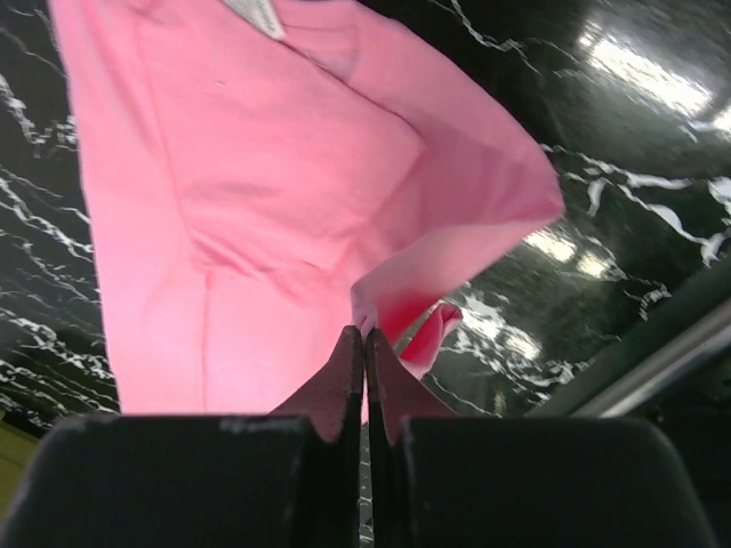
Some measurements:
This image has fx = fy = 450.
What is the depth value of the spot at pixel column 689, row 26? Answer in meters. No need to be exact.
0.20 m
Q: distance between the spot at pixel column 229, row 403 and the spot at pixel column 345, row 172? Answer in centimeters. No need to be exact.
34 cm
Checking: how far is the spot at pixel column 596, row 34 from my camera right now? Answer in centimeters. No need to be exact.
21 cm
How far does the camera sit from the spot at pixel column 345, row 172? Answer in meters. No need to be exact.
0.28 m
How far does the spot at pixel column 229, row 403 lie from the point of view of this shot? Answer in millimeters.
505 mm
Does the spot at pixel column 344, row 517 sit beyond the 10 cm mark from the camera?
No
